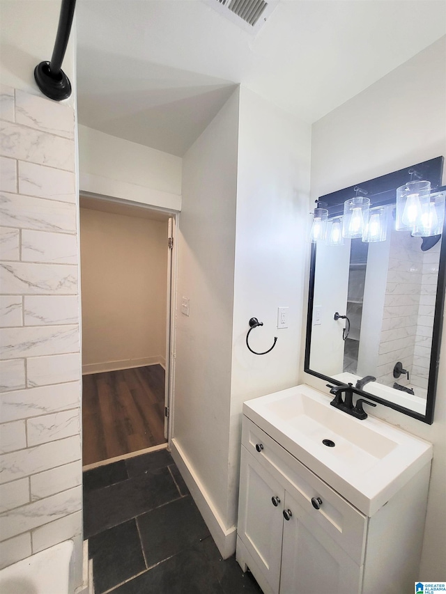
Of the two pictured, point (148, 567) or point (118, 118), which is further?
point (118, 118)

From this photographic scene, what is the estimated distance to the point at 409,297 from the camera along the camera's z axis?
40.5 inches

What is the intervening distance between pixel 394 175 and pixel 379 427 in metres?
1.16

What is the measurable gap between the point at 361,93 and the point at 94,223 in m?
3.37

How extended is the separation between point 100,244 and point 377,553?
390 cm

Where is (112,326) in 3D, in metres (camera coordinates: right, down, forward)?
(-1.75, 0.47, 3.61)

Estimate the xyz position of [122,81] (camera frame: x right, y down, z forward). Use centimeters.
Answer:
(-51, -111, 117)

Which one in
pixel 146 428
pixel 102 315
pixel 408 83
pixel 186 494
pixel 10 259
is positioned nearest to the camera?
pixel 10 259

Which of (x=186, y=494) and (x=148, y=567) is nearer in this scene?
(x=148, y=567)

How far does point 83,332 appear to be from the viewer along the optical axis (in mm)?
3400

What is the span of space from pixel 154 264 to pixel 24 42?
10.3ft

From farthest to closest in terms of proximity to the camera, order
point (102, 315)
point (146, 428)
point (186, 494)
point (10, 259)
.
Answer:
1. point (102, 315)
2. point (146, 428)
3. point (186, 494)
4. point (10, 259)

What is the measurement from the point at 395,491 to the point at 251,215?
126 cm

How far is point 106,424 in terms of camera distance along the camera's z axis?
233 cm

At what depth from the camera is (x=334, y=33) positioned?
0.92m

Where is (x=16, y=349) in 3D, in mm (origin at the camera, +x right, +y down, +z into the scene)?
(-723, 185, 799)

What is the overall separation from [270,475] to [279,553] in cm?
31

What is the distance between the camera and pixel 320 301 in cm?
142

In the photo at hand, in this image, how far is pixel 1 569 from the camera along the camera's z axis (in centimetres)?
81

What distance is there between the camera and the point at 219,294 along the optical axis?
4.31ft

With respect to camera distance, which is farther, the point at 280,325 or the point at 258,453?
the point at 280,325

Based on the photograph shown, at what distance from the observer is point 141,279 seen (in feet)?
12.4

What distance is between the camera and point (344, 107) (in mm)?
1271
